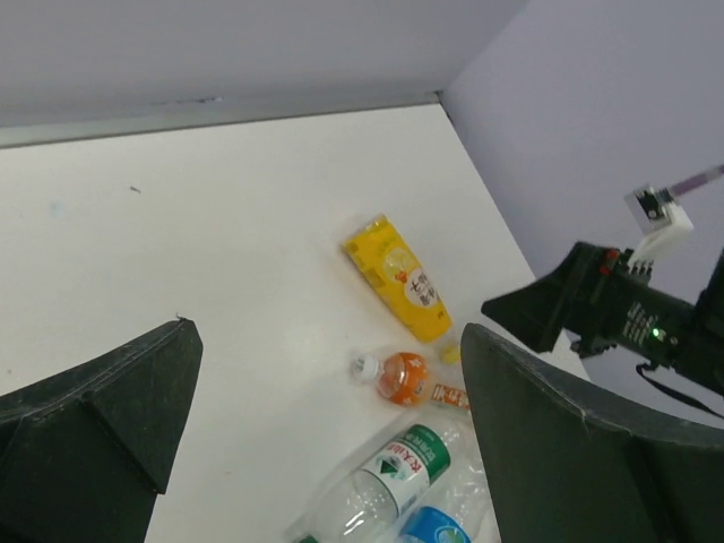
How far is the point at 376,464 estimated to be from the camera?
0.515 meters

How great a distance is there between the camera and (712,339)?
362 mm

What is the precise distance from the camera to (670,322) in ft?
1.261

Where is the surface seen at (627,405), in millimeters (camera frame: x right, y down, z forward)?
(46, 23, 86)

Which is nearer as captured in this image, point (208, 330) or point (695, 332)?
point (695, 332)

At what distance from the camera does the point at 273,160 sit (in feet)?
2.152

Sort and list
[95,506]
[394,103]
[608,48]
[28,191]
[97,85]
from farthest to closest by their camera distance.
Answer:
[394,103], [608,48], [97,85], [28,191], [95,506]

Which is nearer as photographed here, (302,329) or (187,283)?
(187,283)

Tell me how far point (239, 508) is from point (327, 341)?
0.207m

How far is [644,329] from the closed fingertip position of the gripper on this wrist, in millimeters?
342

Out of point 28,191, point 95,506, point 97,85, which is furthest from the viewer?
point 97,85

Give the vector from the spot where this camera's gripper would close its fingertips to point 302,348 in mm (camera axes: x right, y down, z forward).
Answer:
(-60, 73, 424)

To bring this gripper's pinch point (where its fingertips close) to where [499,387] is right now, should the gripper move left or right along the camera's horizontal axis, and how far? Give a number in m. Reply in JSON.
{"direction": "right", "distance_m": 0.042}

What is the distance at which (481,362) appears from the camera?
12.7 cm

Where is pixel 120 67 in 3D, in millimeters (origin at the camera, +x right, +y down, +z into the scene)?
(-264, -223, 525)

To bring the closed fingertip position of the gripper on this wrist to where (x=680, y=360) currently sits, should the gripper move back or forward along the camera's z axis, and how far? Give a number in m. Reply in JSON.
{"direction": "forward", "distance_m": 0.229}

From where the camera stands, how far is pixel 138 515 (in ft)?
0.345

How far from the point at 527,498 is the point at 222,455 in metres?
0.449

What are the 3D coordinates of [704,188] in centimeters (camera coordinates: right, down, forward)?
(45.5, -11.0, 66.6)

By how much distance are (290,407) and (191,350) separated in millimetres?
418

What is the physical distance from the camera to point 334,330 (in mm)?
604

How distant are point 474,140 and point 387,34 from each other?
0.285 metres

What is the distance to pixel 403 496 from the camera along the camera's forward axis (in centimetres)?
50.2

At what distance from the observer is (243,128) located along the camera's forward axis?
0.651 metres

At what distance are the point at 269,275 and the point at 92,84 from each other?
288 millimetres

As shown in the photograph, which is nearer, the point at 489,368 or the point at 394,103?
the point at 489,368

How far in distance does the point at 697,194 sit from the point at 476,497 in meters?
0.497
